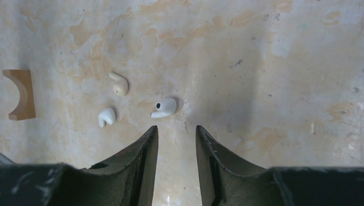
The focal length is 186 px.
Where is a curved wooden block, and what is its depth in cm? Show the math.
Position in the image: (20, 94)
Edge pixels: (16, 69), (22, 119)
Size in the image = √((22 - 16)² + (119 - 69)²) = 50 px
True size ≈ 7.5 cm
Depth = focal length × true size / size in the image = 186 × 7.5 / 50 = 27.9 cm
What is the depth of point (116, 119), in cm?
21.0
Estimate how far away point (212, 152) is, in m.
0.092
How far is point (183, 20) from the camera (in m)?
0.158
